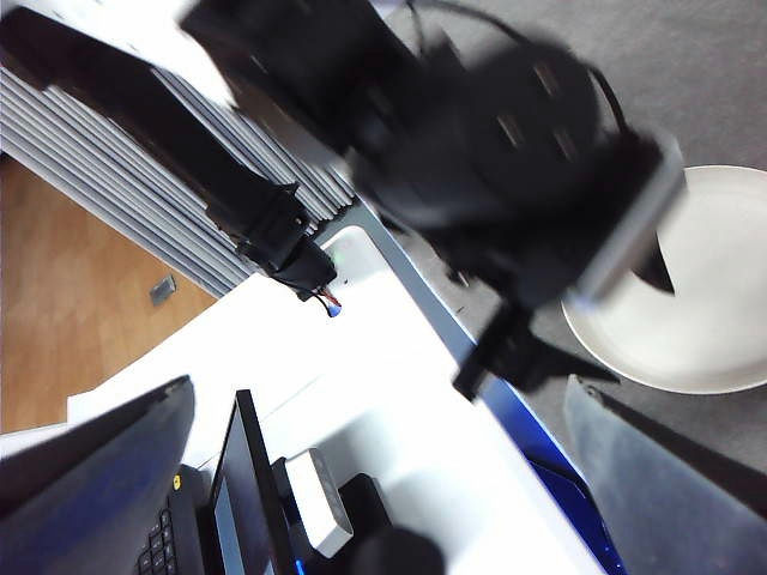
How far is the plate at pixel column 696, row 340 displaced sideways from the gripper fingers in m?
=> right 0.230 m
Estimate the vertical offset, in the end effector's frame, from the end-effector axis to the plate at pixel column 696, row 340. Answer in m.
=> down 0.115 m
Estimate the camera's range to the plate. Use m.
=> ~0.410 m
